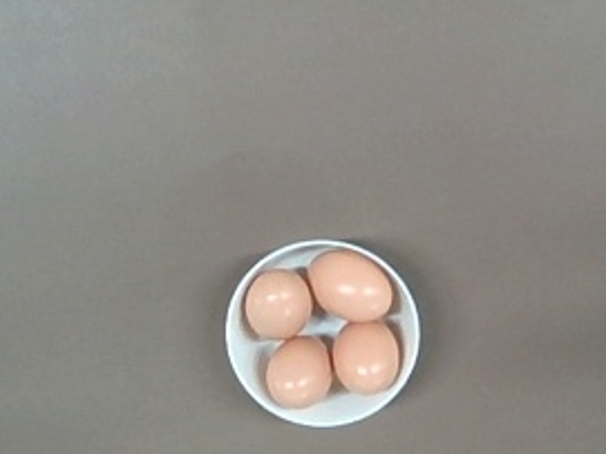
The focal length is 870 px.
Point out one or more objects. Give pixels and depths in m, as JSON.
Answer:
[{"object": "bowl", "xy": [256, 352], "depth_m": 0.551}]

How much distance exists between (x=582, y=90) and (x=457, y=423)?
0.238 meters

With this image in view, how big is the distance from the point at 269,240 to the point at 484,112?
16.2cm

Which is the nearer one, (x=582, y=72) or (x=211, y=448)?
(x=582, y=72)

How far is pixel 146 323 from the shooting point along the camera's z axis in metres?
0.589

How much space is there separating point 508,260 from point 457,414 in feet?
0.368

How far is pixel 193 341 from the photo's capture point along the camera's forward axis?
58.9cm

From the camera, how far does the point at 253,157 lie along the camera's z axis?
22.22 inches

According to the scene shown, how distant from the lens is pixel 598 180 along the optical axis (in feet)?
1.807

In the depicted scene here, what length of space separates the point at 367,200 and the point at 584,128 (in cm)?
14.8

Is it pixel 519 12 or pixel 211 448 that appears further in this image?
pixel 211 448

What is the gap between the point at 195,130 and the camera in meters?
0.564

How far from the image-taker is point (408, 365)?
537mm

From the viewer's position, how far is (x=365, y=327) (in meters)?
0.537

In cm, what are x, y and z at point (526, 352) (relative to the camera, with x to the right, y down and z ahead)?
(15.1, 8.4, 57.4)

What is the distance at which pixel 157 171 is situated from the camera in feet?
1.871

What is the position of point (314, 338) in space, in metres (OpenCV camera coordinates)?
(0.008, 0.070, 0.549)
